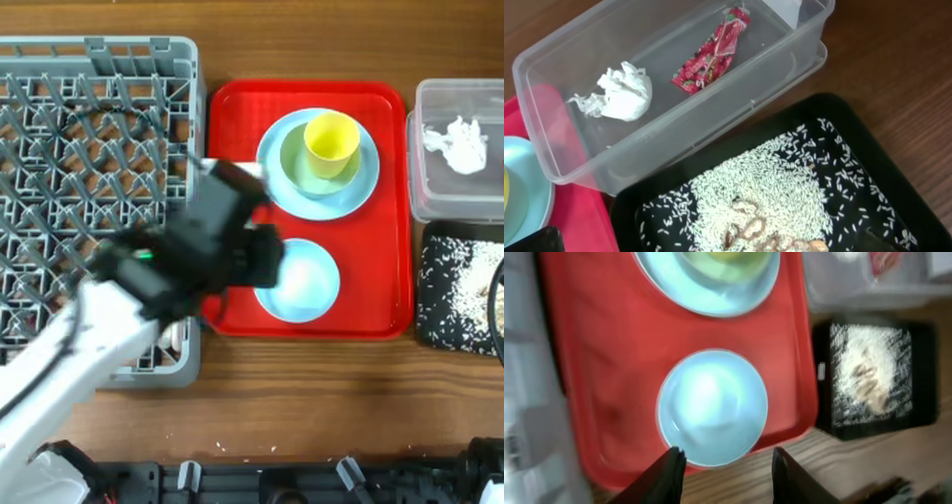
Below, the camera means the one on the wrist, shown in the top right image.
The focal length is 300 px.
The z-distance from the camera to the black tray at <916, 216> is 27.7 centimetres.
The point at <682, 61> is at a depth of 41.1 centimetres.
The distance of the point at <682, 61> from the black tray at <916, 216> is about 31.5 centimetres.
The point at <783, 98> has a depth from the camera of 36.7 centimetres.
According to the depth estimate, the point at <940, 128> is 32.8 centimetres from the camera.
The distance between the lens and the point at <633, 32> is 39.4 centimetres.
